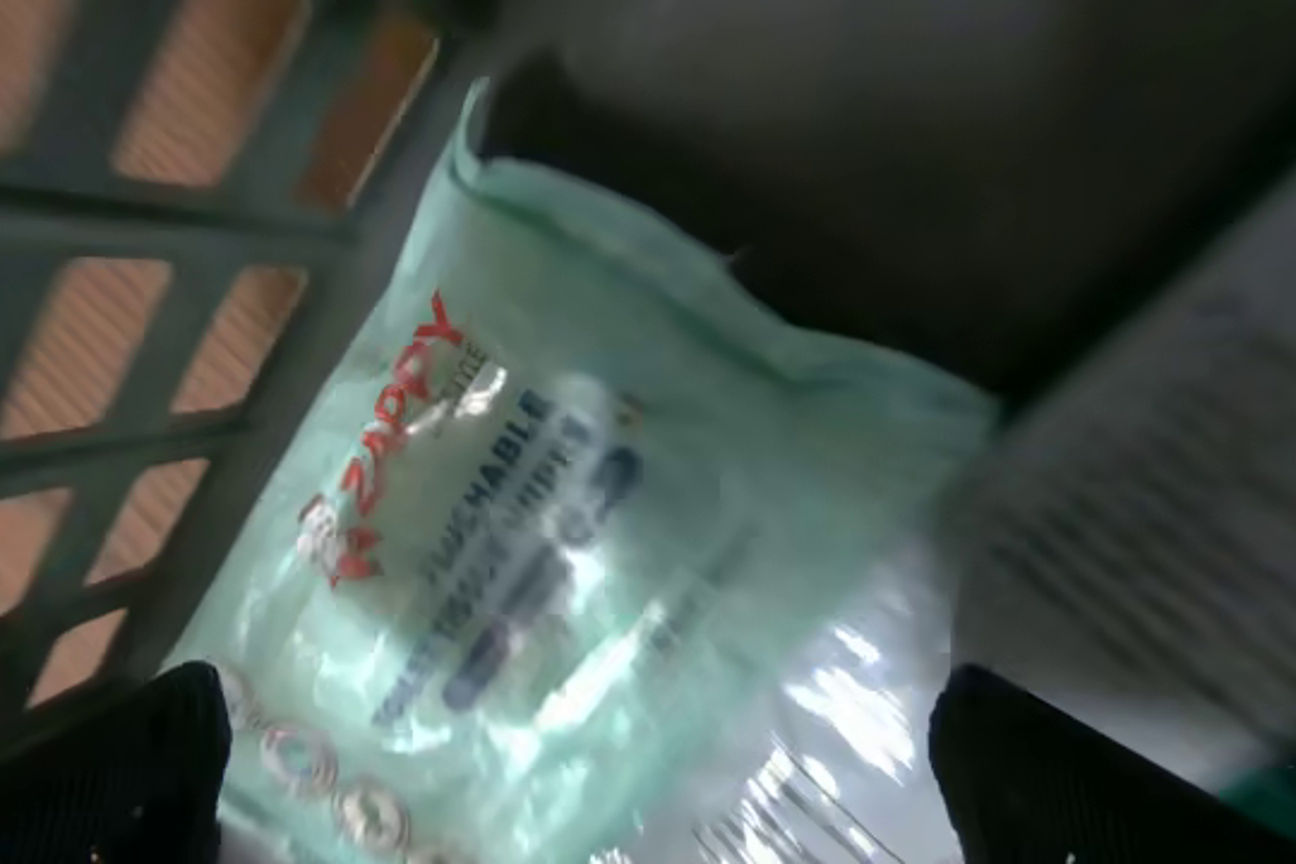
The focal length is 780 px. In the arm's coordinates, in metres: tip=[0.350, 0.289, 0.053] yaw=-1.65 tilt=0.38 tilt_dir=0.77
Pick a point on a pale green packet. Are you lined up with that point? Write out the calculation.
Pale green packet: at (567, 457)
Spot straight below the gripper: (592, 659)
Gap right in the image ≈ -0.003 m
Gap up in the image ≈ 0.029 m
Image right, in the arm's axes = (cos(yaw), sin(yaw)) = (cos(-1.65), sin(-1.65)) = (-0.079, -0.997)
Image up, in the arm's axes = (-sin(yaw), cos(yaw)) = (0.997, -0.079)
Move = gap right · image right + gap up · image up = -0.003 · (-0.079, -0.997) + 0.029 · (0.997, -0.079) = (0.029, 0.001) m
Goal = tip + move = (0.350, 0.289) + (0.029, 0.001) = (0.379, 0.290) m
Distance to move = √(0.029² + 0.001²) = 0.029 m
Lined up (within 0.02 m)? 0.029 ≥ 0.02, so no
